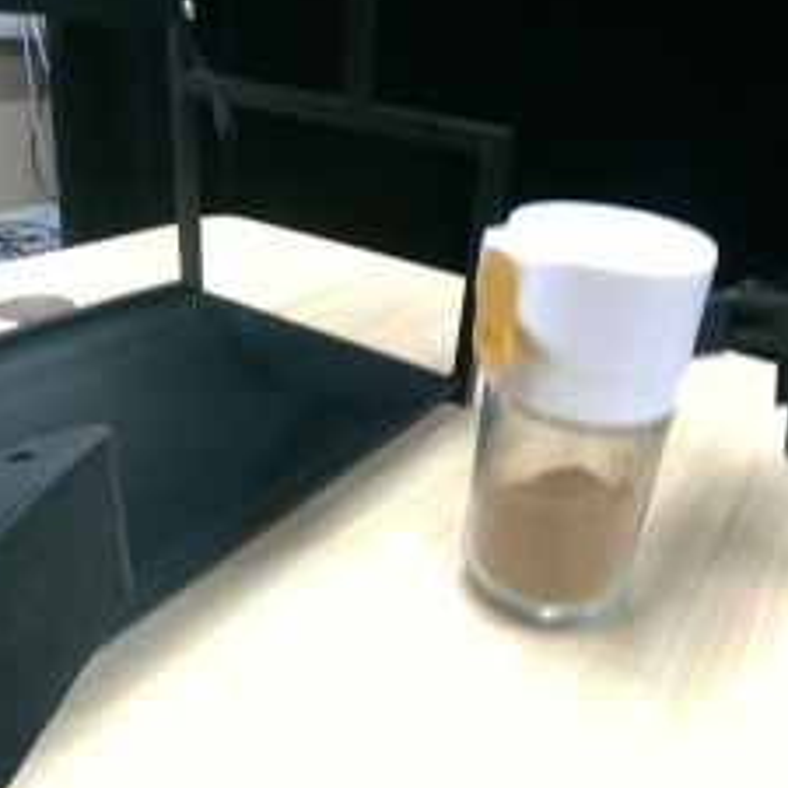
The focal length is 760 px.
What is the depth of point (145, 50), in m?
1.286
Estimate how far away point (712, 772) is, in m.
0.204
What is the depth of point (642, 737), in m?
0.212
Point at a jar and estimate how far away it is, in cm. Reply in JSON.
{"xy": [572, 429], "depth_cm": 20.7}
